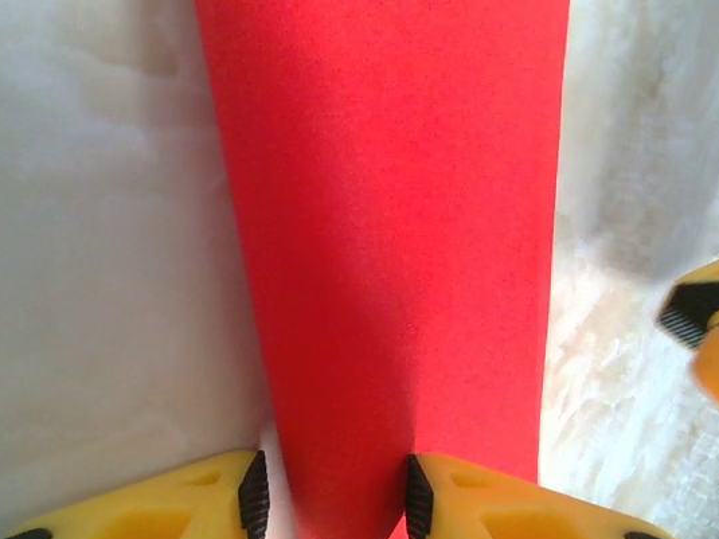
[request] Distance from the spot at pixel 587,120 to the paper seen at 382,227?
[reply] Just about 8.1 cm.
[request] What's the z-distance of the paper seen at 382,227 from the camera?
[reply] The paper seen at 382,227 sits about 9.2 cm away.
[request] Give me the depth of the spot at pixel 313,346.
[reply] The spot at pixel 313,346 sits about 8.7 cm away.
